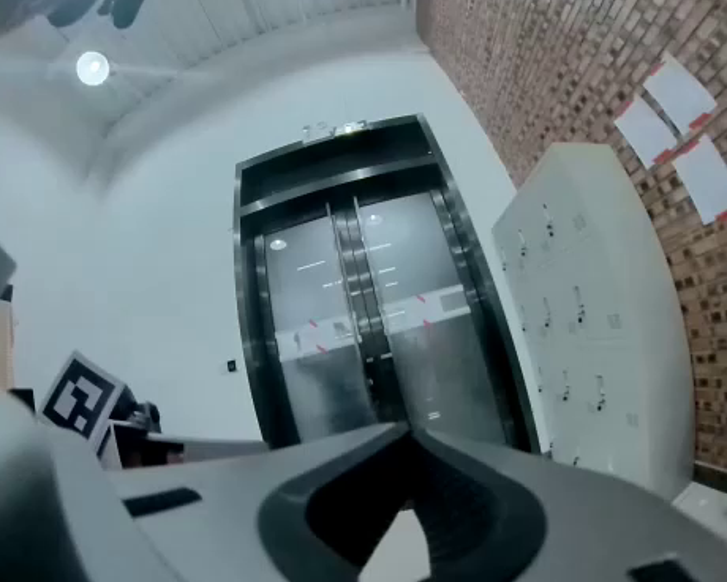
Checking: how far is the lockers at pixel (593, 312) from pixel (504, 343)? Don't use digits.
Seventy-seven centimetres.
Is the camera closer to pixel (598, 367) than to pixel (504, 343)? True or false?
True.
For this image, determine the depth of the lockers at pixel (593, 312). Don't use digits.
Seventy-six centimetres.
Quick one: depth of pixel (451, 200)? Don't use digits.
One hundred eighty-nine centimetres.
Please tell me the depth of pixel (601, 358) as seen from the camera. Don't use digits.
Seventy-three centimetres.
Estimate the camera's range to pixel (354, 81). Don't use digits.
Two hundred fifty-one centimetres.
